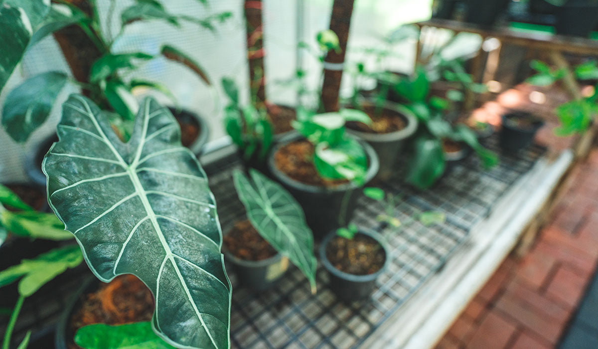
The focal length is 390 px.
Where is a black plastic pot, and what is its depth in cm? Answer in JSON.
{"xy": [320, 196], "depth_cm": 70.1}
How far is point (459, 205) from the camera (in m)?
0.898
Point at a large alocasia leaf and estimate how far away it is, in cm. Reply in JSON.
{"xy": [277, 220], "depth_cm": 60.5}
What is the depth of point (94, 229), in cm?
34.5
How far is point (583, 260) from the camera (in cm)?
101.5
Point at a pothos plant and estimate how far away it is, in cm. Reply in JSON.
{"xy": [433, 130], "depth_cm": 93.2}
